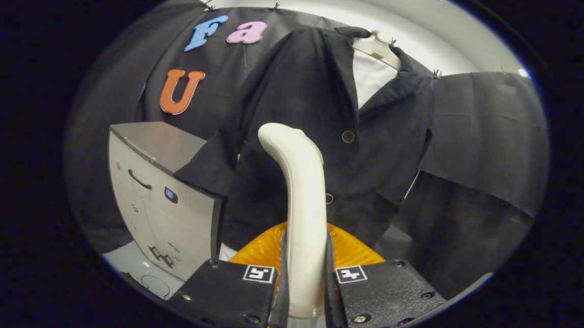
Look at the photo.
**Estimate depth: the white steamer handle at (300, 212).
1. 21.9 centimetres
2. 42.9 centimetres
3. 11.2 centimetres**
3. 11.2 centimetres

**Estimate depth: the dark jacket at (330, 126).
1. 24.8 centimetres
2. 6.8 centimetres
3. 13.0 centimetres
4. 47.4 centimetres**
1. 24.8 centimetres

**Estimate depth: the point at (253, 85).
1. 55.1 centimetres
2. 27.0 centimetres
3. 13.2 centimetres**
2. 27.0 centimetres

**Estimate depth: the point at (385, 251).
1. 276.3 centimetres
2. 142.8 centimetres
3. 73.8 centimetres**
3. 73.8 centimetres

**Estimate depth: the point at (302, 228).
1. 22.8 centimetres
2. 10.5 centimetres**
2. 10.5 centimetres

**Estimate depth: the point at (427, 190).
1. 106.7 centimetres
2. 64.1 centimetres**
2. 64.1 centimetres

